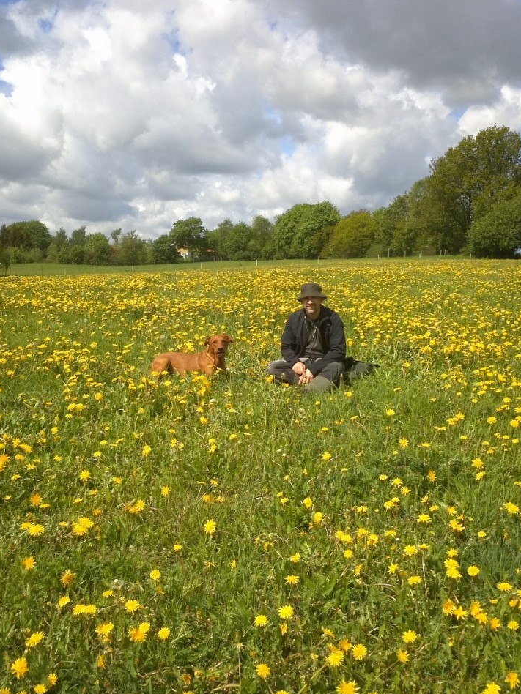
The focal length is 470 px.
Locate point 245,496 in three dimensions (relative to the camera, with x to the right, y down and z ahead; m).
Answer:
(-0.11, 1.11, 3.49)

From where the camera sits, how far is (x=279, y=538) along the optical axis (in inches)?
118

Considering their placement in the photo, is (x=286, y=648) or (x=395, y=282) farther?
(x=395, y=282)

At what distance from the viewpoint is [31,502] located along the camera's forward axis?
134 inches

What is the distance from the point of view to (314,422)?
459 cm

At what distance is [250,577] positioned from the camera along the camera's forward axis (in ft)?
8.96

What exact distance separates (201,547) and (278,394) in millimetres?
2540

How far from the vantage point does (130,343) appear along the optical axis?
25.3 ft

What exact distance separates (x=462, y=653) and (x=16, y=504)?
9.90ft

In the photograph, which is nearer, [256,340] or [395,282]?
[256,340]

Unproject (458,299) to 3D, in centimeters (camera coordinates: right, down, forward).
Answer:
(491, -119, 1162)

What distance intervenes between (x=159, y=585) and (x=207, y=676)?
56cm

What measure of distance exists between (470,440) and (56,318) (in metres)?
7.98

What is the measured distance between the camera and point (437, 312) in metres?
9.90

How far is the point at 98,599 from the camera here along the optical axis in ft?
8.44

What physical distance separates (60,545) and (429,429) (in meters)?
3.18

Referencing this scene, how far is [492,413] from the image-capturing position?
4.80m

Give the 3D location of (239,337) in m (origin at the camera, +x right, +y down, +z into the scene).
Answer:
(-0.35, -0.17, 7.96)

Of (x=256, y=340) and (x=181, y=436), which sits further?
(x=256, y=340)

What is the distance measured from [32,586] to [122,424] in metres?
2.11

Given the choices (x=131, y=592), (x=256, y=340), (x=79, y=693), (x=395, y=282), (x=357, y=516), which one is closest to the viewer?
(x=79, y=693)

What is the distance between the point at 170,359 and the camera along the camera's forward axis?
6.30 m

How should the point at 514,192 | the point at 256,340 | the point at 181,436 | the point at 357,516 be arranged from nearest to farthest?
1. the point at 357,516
2. the point at 181,436
3. the point at 256,340
4. the point at 514,192
